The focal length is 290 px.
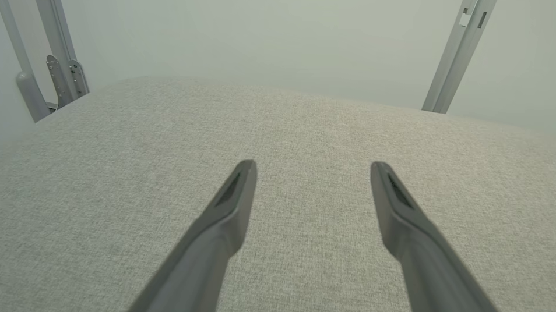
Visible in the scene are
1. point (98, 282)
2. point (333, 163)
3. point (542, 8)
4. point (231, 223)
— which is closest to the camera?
point (231, 223)

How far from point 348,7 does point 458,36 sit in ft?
0.89

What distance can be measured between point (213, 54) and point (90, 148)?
526 millimetres

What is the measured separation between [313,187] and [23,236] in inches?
8.79

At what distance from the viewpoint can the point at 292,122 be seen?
35.6 cm

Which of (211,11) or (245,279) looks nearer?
(245,279)

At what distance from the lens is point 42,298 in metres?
0.18

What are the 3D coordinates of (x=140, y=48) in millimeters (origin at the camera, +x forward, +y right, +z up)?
(780, -365, 288)

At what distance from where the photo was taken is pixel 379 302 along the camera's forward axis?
181mm

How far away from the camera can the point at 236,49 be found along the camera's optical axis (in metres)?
0.74

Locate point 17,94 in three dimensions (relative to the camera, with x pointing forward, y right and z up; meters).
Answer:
(0.694, -0.618, 0.146)

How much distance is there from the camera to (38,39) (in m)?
0.77

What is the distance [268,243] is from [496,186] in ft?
0.80

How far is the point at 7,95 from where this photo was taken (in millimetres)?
670

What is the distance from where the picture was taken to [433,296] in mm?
60

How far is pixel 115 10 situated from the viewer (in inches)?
28.86

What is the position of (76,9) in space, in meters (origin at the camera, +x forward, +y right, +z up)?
(0.748, -0.519, 0.380)

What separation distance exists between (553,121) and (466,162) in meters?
0.67

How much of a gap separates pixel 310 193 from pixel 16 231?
0.740 feet

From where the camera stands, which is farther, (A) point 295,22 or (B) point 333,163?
(A) point 295,22

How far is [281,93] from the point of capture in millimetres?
443

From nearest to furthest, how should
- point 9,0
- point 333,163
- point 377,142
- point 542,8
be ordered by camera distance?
point 333,163 → point 377,142 → point 542,8 → point 9,0
